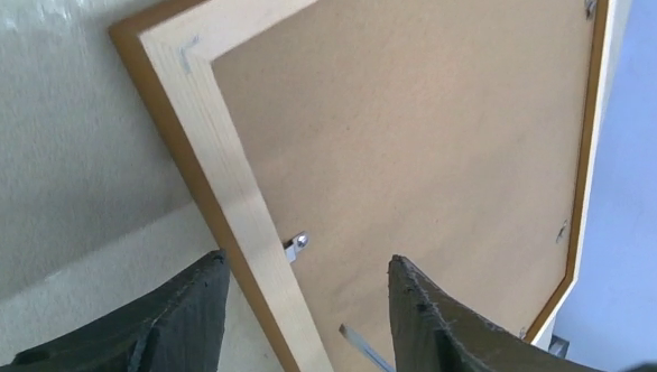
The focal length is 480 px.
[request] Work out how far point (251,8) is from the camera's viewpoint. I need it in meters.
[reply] 0.136 m.
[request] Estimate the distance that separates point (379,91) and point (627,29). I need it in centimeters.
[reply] 44.2 cm.
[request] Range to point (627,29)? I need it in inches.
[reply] 19.8 in.
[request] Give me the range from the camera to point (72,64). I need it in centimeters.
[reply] 12.6 cm.
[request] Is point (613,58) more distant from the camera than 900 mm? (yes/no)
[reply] No.
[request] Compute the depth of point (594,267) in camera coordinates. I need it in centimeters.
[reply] 62.3 cm.
